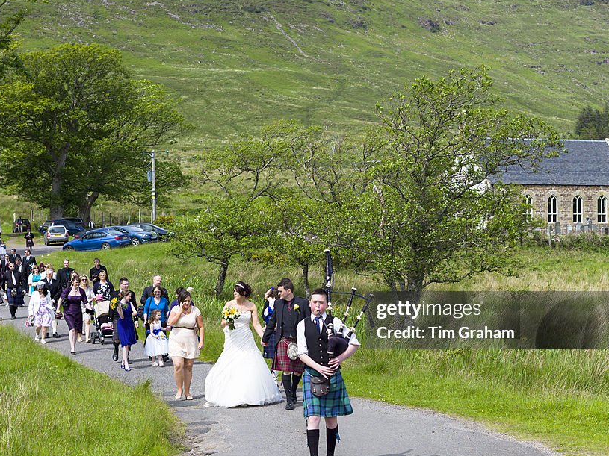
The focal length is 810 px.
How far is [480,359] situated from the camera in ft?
54.7

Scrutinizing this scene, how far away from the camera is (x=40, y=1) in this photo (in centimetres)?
5279

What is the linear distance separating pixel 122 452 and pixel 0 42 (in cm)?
4599

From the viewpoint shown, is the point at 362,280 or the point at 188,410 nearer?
the point at 188,410

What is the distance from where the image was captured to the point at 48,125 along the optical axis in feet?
212

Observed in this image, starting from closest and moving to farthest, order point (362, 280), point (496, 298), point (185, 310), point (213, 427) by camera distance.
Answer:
1. point (213, 427)
2. point (185, 310)
3. point (496, 298)
4. point (362, 280)

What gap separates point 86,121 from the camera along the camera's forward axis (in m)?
66.3

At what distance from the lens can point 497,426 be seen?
11727mm

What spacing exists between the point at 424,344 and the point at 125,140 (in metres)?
52.4

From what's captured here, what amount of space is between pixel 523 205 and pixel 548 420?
47.4 ft

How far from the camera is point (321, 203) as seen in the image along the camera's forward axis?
33.1 meters

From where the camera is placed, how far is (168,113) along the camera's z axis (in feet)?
224

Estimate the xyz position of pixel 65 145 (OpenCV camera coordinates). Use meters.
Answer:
(-19.26, -6.68, 64.81)

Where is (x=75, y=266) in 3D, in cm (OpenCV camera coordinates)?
(-1167, 198, 4101)

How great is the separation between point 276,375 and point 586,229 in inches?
2000

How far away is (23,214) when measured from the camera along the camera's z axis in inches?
3049

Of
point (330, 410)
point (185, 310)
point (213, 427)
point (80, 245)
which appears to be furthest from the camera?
point (80, 245)

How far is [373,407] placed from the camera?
1307 centimetres

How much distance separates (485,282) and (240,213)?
37.2ft

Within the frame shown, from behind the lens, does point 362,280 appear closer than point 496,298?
No

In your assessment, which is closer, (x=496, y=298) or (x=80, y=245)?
(x=496, y=298)

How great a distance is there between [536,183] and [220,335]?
47.9 meters

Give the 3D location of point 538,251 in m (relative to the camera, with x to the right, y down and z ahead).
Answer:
(14.04, 1.39, 48.74)
